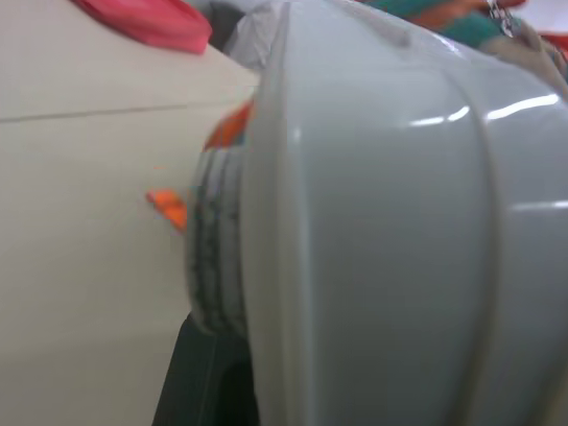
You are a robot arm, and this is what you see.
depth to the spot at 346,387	48mm
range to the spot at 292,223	44mm
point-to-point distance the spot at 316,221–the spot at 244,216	8mm
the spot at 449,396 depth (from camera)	48mm
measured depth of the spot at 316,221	44mm
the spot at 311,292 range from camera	44mm
